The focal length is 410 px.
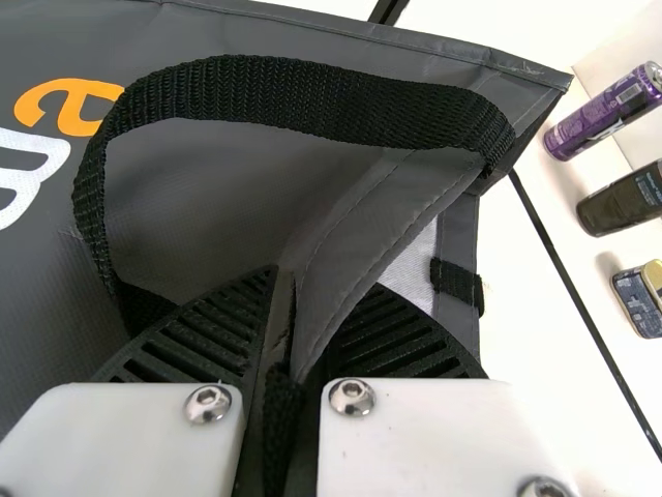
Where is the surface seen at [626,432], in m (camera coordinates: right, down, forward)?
(0.353, 0.227, 0.478)

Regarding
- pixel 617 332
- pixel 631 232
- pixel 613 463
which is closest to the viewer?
pixel 613 463

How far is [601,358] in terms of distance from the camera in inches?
19.92

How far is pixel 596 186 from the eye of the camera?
2.105 ft

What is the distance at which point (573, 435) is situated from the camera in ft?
1.463

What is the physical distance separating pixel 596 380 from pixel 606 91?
386 millimetres

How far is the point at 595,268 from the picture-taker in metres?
0.566

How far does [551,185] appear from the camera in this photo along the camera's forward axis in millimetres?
595

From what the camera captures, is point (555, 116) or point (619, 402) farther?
point (555, 116)

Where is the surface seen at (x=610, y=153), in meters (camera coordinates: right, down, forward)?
(0.489, -0.154, 0.697)

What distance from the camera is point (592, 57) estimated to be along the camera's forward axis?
0.723 metres

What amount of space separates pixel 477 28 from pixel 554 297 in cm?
36.7

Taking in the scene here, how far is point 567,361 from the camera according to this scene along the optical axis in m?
0.481

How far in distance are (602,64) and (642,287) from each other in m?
0.422

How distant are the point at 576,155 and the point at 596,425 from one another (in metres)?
0.385

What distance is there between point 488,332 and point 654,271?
27.6cm

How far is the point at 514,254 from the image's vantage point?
51.1 centimetres

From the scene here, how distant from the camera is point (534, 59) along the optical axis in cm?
67.5

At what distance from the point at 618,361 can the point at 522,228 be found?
20.9 centimetres

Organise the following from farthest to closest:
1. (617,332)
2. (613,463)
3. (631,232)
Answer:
(631,232), (617,332), (613,463)

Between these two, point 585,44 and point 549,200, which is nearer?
point 549,200

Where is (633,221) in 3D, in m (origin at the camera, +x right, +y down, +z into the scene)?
(0.409, -0.029, 0.540)

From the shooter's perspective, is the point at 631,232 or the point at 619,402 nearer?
the point at 619,402
